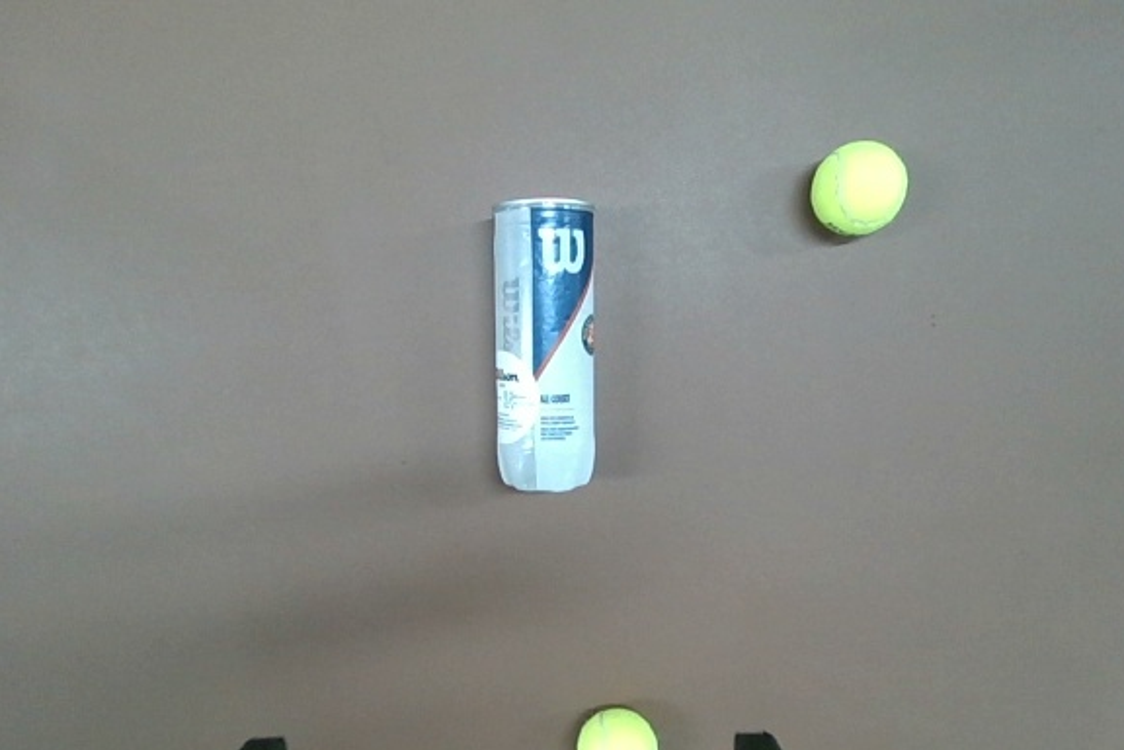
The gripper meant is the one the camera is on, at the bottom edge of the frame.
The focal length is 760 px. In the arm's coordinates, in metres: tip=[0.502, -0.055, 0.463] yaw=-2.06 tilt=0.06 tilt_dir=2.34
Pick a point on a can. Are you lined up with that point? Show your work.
Can: pixel (543, 235)
Where the gripper would land: (552, 458)
Gap right in the image ~ -0.005 m
Gap up in the image ~ 0.158 m
Image right, in the arm's axes = (cos(yaw), sin(yaw)) = (cos(-2.06), sin(-2.06)) = (-0.470, -0.883)
Image up, in the arm's axes = (-sin(yaw), cos(yaw)) = (0.883, -0.470)
Move = gap right * image right + gap up * image up = -0.005 * (-0.470, -0.883) + 0.158 * (0.883, -0.470) = (0.142, -0.070) m
Goal = tip + move = (0.502, -0.055) + (0.142, -0.070) = (0.644, -0.125) m
Distance to move = sqrt(0.142**2 + (-0.070)**2) = 0.158 m
Lined up (within 0.02 m)? 0.158 >= 0.02, so no
